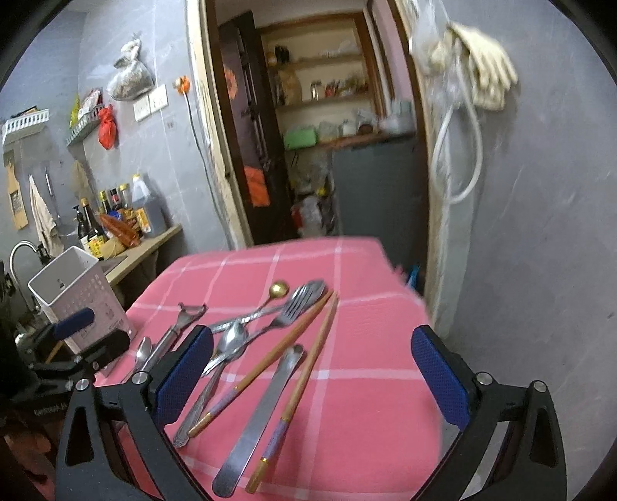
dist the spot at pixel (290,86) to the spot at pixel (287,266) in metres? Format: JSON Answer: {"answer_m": 1.854}
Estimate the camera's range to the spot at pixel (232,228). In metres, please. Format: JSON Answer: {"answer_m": 0.816}
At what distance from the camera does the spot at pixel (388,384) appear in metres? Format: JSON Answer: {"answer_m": 0.167}
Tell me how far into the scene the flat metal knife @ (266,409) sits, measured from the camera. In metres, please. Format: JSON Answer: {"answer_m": 0.167}
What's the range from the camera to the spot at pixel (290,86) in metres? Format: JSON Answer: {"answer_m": 1.547}
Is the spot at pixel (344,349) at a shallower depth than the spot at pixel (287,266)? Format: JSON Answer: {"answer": true}
